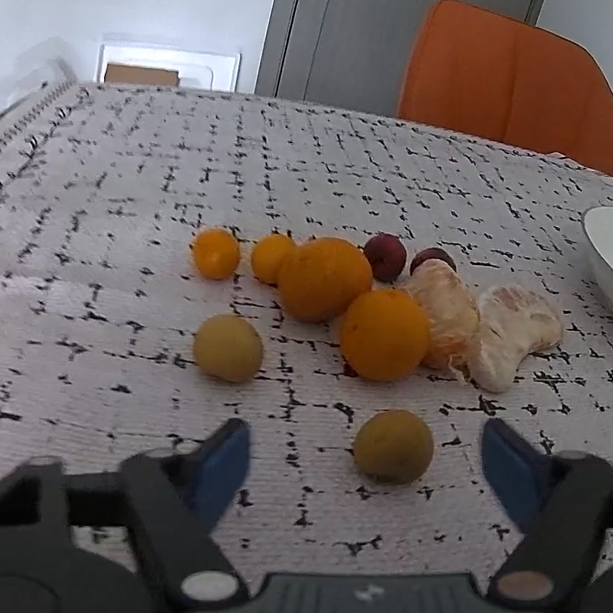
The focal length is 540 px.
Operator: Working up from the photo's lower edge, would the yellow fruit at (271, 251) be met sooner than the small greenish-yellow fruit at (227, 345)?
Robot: No
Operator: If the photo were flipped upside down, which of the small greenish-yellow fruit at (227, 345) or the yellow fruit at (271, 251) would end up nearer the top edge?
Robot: The small greenish-yellow fruit
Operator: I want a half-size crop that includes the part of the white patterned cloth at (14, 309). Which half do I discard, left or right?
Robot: Right
